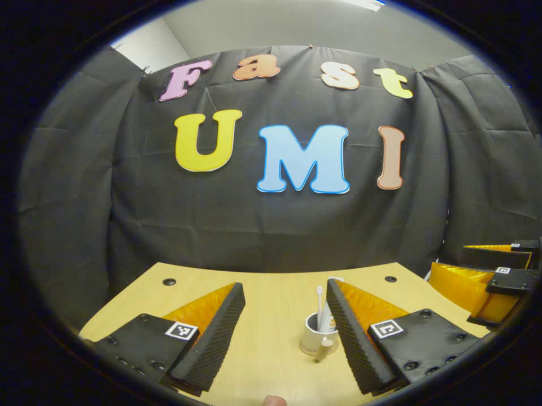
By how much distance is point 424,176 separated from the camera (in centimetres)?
59.0

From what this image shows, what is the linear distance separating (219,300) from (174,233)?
2.578 ft

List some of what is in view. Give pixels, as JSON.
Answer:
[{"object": "light wooden desktop", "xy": [269, 360]}, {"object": "thin white toothbrush", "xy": [320, 310]}, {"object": "small white cup", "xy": [314, 340]}]

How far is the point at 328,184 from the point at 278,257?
0.421 metres

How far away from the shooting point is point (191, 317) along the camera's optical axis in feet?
0.260

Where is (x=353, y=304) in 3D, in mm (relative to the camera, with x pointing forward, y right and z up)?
(91, 52, -74)

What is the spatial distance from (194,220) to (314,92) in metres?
0.849

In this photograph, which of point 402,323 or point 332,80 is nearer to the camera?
point 402,323

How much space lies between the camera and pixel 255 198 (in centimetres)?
73.4

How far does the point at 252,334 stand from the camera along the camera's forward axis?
0.348m

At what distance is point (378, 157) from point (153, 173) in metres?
1.038

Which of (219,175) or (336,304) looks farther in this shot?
(219,175)

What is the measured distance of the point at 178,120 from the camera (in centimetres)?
68.3

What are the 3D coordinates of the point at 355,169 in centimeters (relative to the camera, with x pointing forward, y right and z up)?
(70.2, 36.3, 16.7)

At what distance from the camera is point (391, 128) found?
2.099 feet

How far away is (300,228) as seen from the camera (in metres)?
0.742

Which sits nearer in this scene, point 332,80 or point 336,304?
point 336,304

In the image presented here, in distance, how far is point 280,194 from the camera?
72.4 centimetres
